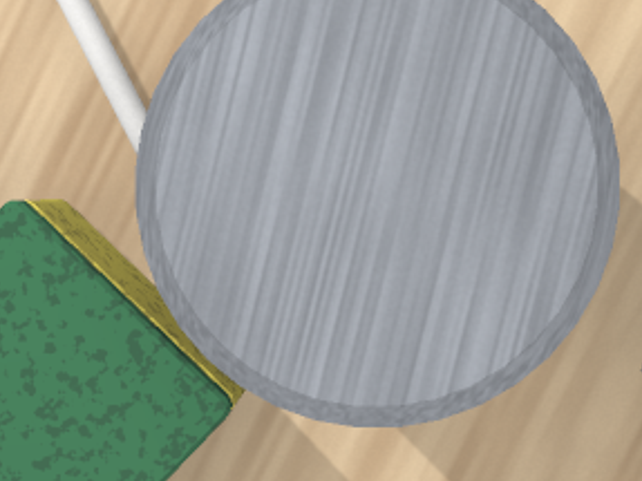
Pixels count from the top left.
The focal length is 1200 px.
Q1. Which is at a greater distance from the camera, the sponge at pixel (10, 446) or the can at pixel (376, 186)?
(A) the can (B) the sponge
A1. B

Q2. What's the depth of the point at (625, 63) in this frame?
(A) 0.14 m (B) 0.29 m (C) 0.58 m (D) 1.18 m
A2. B

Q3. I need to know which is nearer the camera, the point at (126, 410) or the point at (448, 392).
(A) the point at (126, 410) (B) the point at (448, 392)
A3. B

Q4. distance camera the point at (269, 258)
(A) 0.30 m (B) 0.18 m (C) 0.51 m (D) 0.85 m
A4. B

